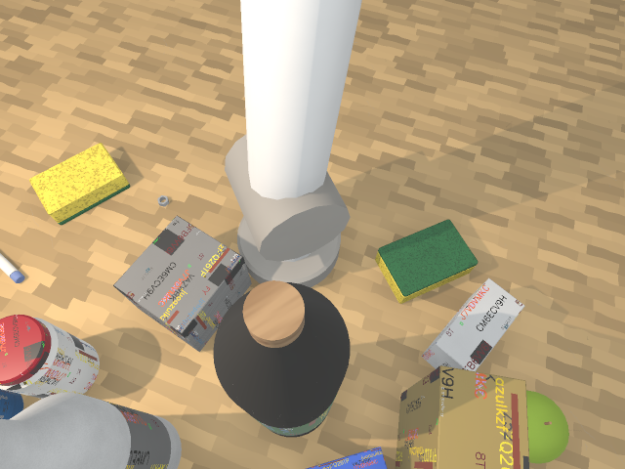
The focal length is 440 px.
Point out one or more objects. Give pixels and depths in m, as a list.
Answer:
- box [475, 328]: 0.462 m
- sponge [79, 184]: 0.575 m
- bottle [282, 356]: 0.232 m

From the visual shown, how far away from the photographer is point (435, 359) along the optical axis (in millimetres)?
485

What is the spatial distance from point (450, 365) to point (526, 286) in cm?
16.7

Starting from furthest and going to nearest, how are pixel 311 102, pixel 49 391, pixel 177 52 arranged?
pixel 177 52
pixel 49 391
pixel 311 102

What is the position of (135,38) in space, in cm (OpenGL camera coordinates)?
(-29.9, 33.0, -74.7)

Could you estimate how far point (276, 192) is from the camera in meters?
0.396

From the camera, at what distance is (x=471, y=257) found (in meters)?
0.534

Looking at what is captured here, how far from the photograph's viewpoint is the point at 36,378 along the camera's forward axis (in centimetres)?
40.1

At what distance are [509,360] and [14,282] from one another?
604 millimetres

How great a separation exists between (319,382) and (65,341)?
303 millimetres

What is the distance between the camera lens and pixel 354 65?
2.373 feet

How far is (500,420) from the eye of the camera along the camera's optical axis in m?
0.327

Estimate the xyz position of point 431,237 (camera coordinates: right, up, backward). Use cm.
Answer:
(14.6, -0.4, -54.5)

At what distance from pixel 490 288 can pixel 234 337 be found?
0.332 metres

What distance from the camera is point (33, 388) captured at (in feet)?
1.344

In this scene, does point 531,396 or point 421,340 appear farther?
point 421,340

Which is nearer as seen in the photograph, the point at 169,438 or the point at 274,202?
the point at 274,202

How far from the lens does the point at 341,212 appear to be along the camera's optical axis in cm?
42.9
